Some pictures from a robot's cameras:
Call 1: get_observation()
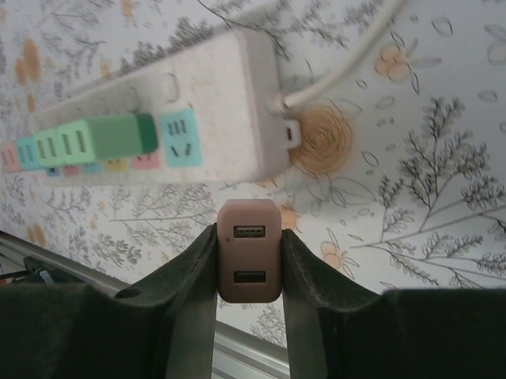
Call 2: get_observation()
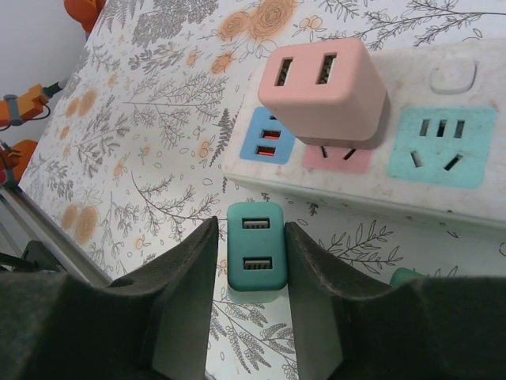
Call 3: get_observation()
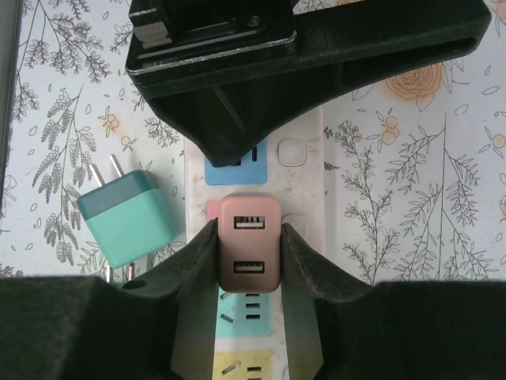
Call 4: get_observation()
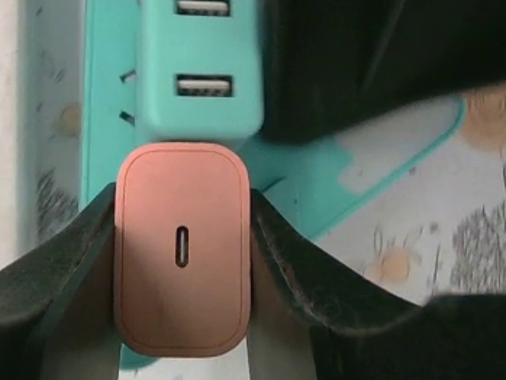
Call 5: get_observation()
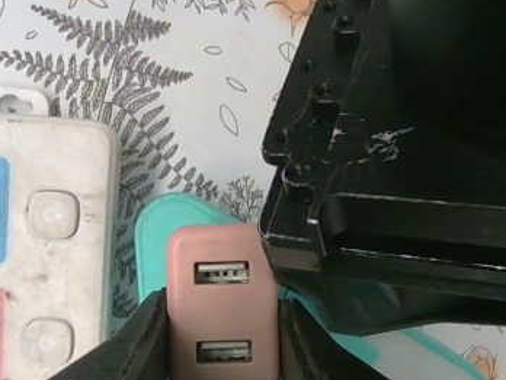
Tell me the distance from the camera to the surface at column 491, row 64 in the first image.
I'd estimate 12.7 cm.

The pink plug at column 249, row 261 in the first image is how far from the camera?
I'd say 12.7 cm.

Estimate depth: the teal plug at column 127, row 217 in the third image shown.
It's about 17.1 cm away.

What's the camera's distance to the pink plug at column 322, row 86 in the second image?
Around 10.8 cm.

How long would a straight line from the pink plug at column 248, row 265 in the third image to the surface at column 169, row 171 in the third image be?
About 10.0 cm, straight-line.

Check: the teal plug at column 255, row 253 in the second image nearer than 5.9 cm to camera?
No

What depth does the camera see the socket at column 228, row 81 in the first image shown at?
The socket at column 228, row 81 in the first image shown sits about 16.9 cm away.

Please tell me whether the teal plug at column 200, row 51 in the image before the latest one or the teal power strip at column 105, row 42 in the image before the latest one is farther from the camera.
the teal power strip

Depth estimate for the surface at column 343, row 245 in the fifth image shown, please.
Maybe 10.9 cm.

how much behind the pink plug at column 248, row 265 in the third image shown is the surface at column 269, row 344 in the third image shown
The surface at column 269, row 344 in the third image shown sits 4.6 cm further back.

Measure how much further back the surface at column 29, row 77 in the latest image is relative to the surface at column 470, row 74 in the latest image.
Just about 12.4 cm.

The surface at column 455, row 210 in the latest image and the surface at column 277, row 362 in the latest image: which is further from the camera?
The surface at column 277, row 362 in the latest image is deeper.

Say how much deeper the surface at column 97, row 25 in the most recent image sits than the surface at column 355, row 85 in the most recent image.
Around 10.2 cm deeper.

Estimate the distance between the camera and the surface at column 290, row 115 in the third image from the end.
Its depth is about 12.3 cm.

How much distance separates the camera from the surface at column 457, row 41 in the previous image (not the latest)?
About 12.0 cm from the camera.

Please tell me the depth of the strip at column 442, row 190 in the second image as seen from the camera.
It's roughly 11.9 cm from the lens.

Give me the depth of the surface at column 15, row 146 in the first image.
Somewhere near 25.6 cm.

